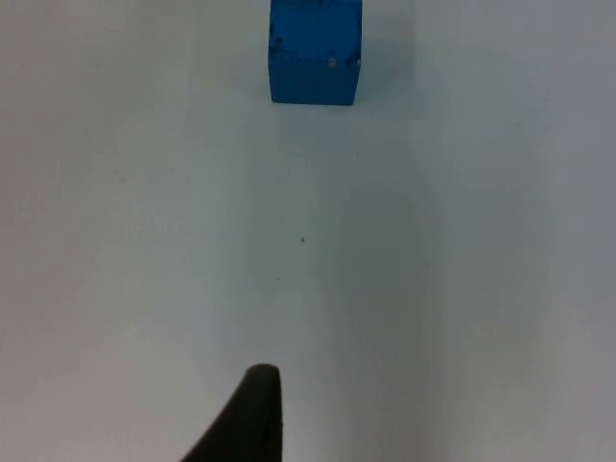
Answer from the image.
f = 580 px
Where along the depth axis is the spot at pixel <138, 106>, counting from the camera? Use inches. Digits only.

14.3

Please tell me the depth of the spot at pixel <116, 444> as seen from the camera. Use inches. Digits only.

12.8

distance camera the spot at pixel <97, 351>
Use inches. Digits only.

13.1

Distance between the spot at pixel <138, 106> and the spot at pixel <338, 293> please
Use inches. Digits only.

6.6

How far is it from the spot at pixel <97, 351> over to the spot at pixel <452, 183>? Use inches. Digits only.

9.1

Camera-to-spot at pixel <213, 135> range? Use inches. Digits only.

14.2

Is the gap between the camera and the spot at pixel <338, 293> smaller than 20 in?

yep

